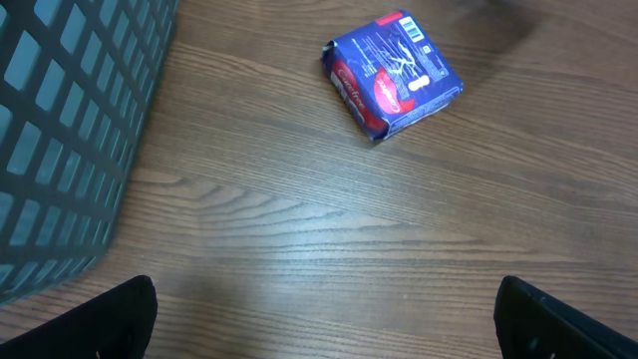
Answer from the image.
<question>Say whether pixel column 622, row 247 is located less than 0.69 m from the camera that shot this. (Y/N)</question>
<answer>Y</answer>
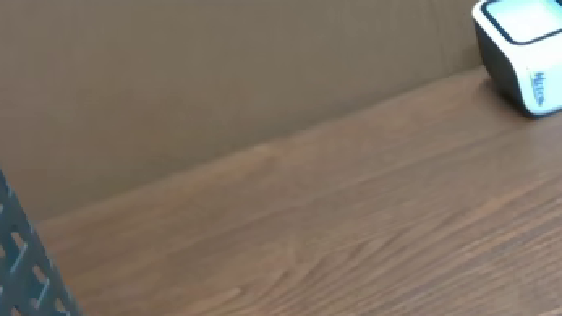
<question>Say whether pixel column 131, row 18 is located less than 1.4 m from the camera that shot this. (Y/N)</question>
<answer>Y</answer>
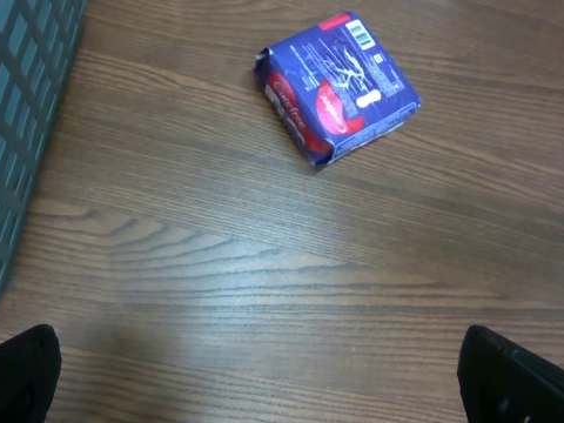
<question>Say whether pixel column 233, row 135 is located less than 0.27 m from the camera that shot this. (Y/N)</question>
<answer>N</answer>
